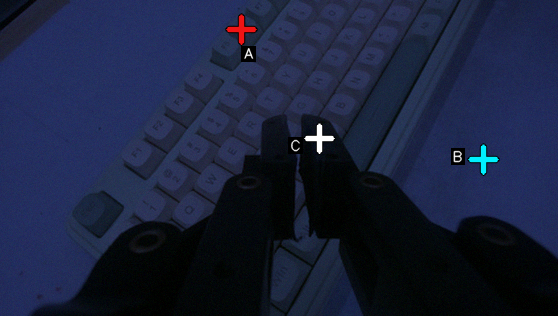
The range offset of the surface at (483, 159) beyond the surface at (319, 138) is 6.5 centimetres.
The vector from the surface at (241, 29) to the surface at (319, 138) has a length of 12.5 centimetres.
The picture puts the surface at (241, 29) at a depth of 18.5 centimetres.
